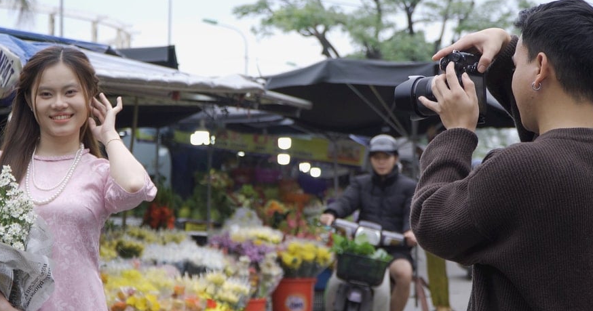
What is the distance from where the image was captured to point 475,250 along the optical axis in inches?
85.4

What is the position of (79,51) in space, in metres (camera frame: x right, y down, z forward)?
(-0.85, -0.41, 3.36)

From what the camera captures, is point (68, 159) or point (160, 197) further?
point (160, 197)

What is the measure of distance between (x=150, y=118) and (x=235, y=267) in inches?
169

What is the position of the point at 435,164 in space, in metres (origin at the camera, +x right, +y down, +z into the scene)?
(0.35, 0.02, 2.22)

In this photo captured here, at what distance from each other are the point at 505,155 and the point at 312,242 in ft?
27.6

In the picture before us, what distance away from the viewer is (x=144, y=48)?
11661 mm

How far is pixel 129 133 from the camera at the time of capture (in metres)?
13.3

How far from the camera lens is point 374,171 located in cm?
833

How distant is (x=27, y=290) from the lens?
2.83 meters

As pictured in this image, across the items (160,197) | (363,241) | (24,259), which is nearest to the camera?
(24,259)

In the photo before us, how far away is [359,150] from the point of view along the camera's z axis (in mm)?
15516

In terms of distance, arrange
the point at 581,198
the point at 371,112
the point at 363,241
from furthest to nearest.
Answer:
the point at 371,112 → the point at 363,241 → the point at 581,198

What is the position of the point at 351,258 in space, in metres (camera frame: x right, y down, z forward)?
(0.45, 0.85, 7.16)

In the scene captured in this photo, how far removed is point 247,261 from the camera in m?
8.67

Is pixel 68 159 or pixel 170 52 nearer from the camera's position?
pixel 68 159

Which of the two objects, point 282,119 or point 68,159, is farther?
point 282,119

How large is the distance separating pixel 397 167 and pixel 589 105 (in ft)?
20.5

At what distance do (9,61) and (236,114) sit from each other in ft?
29.3

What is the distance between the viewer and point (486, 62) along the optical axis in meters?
2.37

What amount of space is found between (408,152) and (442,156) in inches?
677

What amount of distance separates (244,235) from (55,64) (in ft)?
22.6

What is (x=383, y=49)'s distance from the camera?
30.9 m
